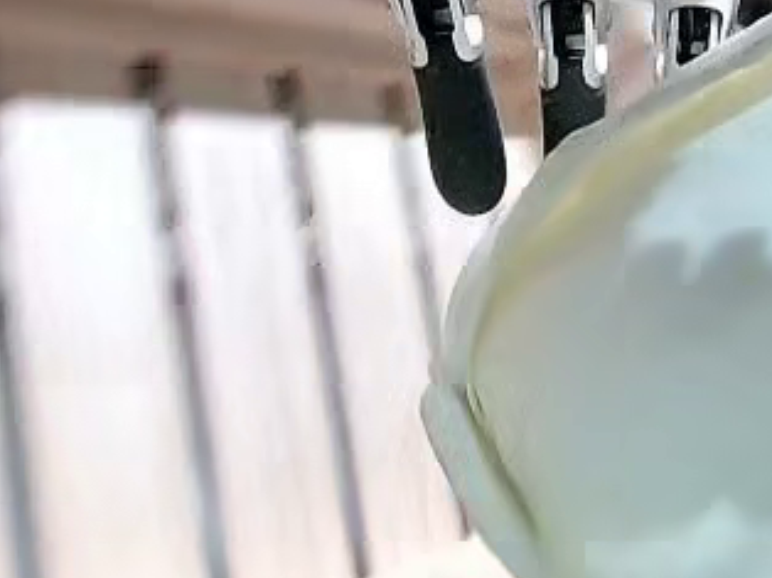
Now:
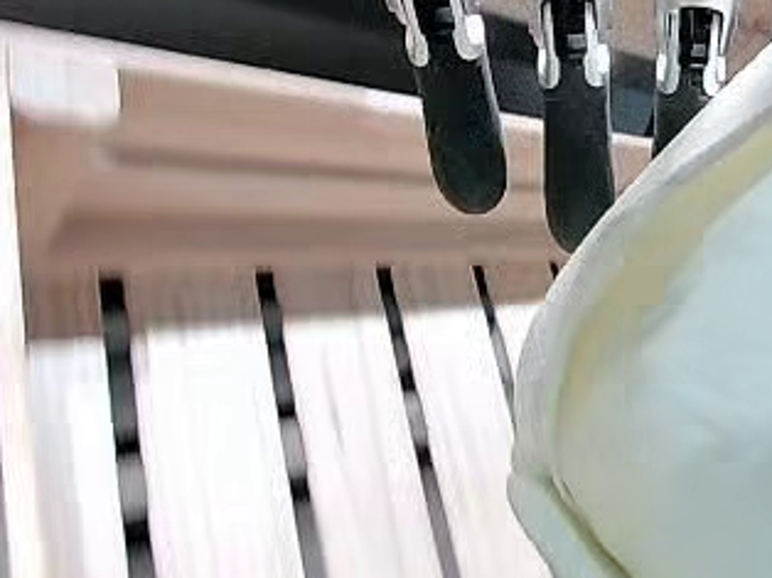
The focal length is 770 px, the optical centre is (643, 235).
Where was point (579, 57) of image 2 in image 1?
on the gripper
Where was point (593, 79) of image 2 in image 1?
on the gripper
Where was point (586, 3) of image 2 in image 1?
on the gripper
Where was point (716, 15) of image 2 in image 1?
on the gripper
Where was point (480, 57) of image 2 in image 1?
on the gripper
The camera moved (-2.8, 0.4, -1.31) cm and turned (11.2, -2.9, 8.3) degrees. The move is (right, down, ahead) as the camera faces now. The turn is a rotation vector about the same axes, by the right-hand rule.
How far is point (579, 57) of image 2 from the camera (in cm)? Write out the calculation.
In image 1: it moves with the camera, so can't triangulate
Estimated depth: about 15.0 cm
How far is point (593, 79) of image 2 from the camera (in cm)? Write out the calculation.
In image 1: it moves with the camera, so can't triangulate
Estimated depth: about 15.3 cm
